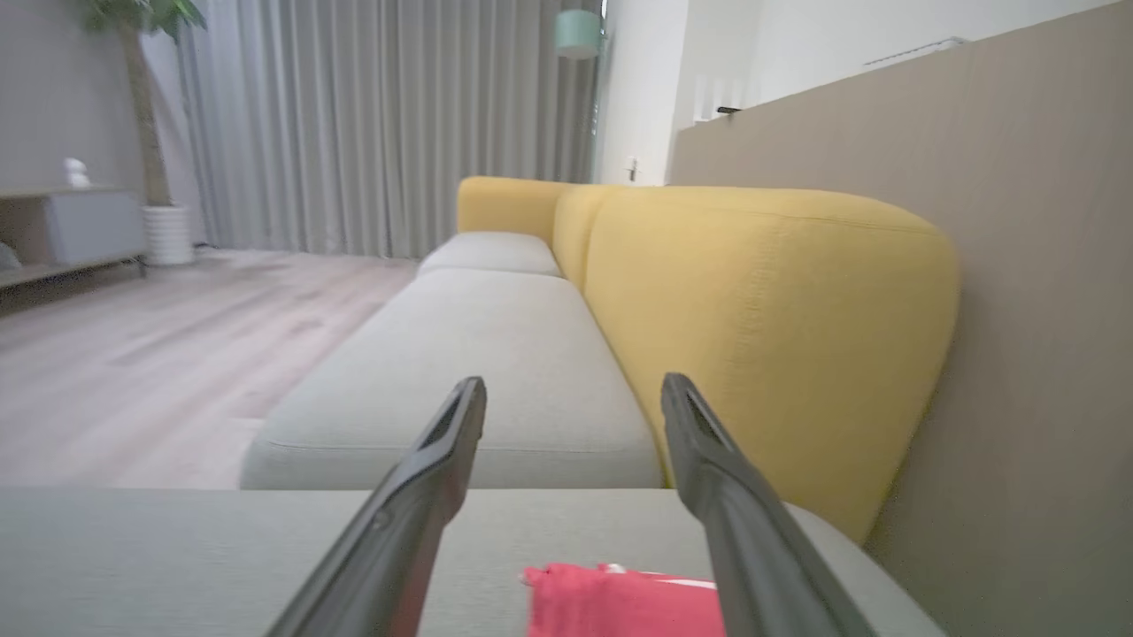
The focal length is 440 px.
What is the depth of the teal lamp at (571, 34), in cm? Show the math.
True size ≈ 28.6 cm
Edge pixels: (555, 34), (601, 34)
Size in the image = 601 − 555 = 46 px
Distance from the camera = focal length × true size ÷ size in the image = 440 × 28.6 ÷ 46 = 273.6 cm
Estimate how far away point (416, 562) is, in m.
0.068
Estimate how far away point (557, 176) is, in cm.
342.4
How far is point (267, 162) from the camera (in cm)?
315.9
